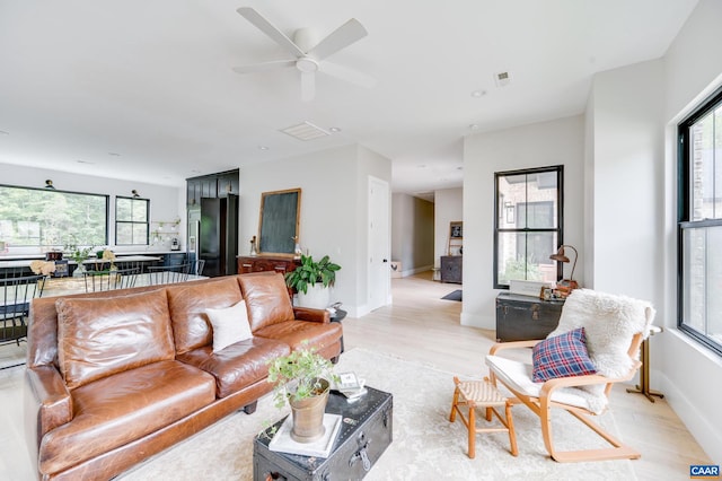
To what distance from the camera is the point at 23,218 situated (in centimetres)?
662

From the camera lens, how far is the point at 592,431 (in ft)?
6.56

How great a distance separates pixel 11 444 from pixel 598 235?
4.74 meters

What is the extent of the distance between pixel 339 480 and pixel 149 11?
122 inches

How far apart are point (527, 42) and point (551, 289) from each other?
268 cm

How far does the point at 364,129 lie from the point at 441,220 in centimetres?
578

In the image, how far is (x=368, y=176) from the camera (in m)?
5.10

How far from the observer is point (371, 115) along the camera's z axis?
3.77m

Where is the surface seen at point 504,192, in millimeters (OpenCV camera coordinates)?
(2086, -695, 4223)

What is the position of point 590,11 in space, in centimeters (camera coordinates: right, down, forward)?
(159, -158, 202)

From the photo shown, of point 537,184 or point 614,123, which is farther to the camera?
point 537,184

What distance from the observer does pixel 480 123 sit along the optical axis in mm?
3982

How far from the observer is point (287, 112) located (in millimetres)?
3707

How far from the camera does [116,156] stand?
573cm

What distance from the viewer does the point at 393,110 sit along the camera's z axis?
3.61m

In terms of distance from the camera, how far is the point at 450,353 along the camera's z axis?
3.33 m

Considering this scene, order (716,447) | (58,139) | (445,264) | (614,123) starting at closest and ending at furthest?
1. (716,447)
2. (614,123)
3. (58,139)
4. (445,264)

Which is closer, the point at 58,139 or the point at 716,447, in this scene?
the point at 716,447

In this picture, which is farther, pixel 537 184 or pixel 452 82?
pixel 537 184

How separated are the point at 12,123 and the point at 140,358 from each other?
4.58 m

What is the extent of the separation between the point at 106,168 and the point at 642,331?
9450 millimetres

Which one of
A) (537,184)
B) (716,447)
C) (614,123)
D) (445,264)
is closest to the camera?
(716,447)

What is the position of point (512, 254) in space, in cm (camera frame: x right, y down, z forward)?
(218, 20, 418)
